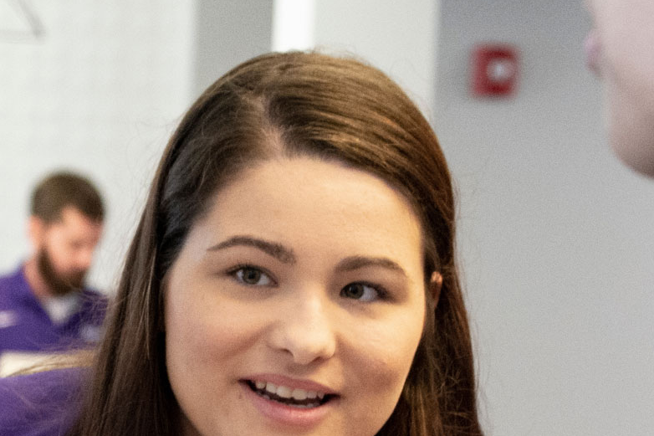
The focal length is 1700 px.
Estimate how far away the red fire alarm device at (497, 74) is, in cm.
589.8
